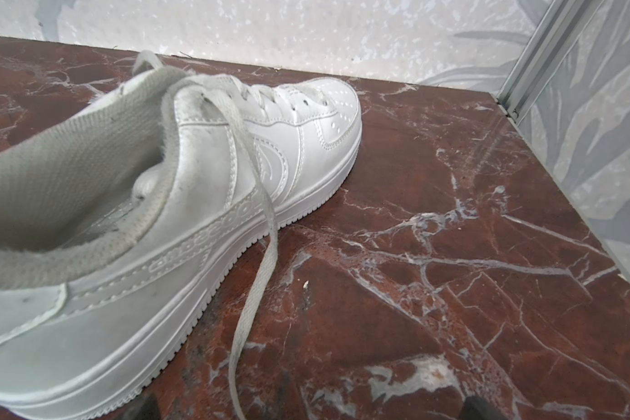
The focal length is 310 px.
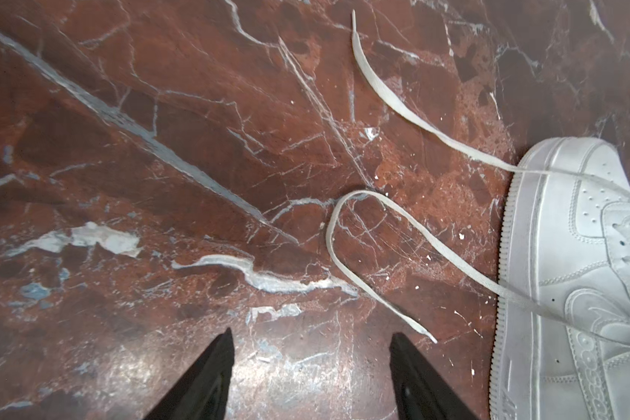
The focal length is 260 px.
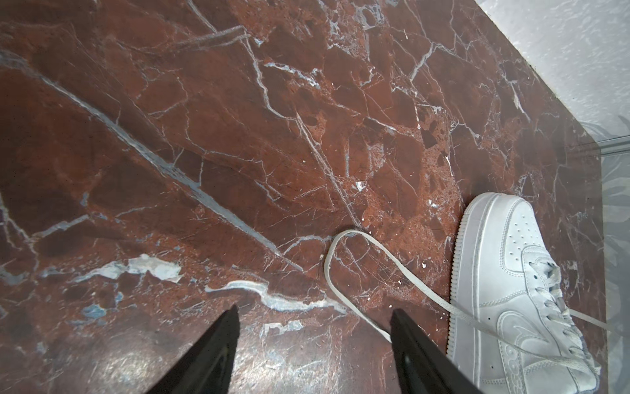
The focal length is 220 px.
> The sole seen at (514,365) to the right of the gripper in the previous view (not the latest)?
Yes.
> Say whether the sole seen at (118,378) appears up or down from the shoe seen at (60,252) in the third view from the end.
down
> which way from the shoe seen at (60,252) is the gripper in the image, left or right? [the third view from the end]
right
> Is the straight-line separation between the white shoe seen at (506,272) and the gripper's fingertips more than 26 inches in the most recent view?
No.
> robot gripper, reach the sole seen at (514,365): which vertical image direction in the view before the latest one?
down
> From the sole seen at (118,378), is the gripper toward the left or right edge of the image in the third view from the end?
right
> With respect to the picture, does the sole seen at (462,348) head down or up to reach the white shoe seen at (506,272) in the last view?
up
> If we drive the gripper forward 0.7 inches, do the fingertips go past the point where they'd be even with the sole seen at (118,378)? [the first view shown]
No.
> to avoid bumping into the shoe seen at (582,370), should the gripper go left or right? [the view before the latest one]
left
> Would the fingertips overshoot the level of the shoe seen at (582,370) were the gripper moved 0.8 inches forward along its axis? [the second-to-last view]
No.
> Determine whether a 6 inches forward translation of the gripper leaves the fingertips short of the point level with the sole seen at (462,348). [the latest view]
No.
